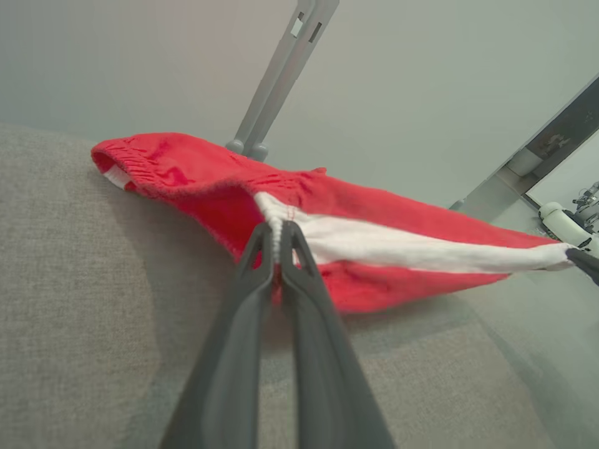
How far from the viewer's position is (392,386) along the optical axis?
0.209 m

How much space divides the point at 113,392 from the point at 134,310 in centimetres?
3.9

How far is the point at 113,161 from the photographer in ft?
0.665

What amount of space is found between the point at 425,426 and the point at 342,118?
2.096 ft

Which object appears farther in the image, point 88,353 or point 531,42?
point 531,42

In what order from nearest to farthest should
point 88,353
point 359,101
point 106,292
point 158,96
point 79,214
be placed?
point 88,353 < point 106,292 < point 79,214 < point 158,96 < point 359,101

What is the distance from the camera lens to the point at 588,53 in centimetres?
90.7

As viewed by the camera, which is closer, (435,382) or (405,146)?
(435,382)

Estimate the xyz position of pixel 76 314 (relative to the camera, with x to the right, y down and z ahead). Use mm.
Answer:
(-105, 43, 133)

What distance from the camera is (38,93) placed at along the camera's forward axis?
0.413 metres

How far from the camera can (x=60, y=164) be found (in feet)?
0.635

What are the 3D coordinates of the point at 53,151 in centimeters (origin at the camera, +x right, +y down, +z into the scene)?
(-17.8, -5.3, 20.0)

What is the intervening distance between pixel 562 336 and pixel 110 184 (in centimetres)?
60.3

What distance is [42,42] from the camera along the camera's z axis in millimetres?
372

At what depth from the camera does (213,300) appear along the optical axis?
0.179 m

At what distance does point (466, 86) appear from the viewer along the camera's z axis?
81.0cm

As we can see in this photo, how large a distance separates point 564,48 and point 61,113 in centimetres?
121.8

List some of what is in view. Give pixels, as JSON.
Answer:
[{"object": "red garment", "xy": [367, 206]}]
